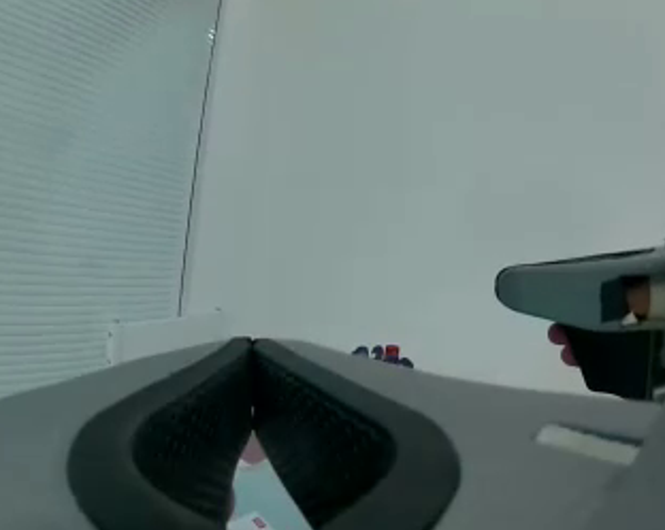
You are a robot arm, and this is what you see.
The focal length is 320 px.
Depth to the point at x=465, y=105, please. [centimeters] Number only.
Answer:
74.7
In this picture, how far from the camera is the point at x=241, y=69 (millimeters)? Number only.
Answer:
899
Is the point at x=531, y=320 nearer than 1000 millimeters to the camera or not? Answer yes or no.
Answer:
Yes
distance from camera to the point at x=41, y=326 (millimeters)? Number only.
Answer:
525
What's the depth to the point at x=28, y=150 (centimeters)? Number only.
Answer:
43.3
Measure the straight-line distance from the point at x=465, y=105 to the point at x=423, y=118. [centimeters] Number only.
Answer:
11.3
